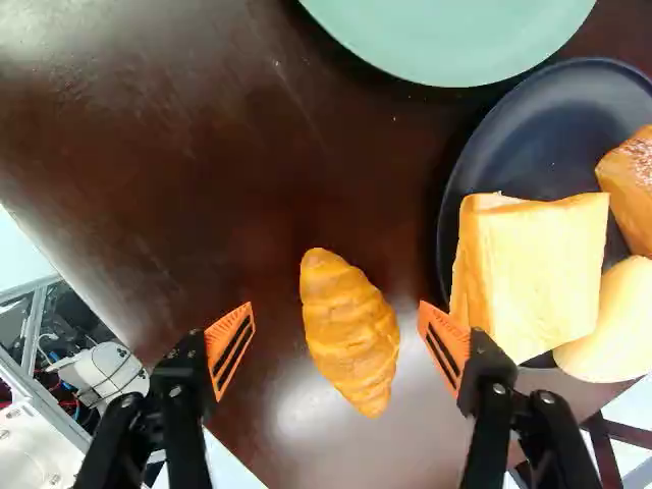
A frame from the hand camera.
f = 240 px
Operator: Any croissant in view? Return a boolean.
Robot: true
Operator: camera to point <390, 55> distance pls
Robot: 15.3 centimetres
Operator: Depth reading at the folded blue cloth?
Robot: I'd need a view that shows the folded blue cloth, and this one doesn't.
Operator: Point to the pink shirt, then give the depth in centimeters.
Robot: I don't see the pink shirt anywhere in the frame.
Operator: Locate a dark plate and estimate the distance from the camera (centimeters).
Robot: <488, 152>, 17.7 centimetres
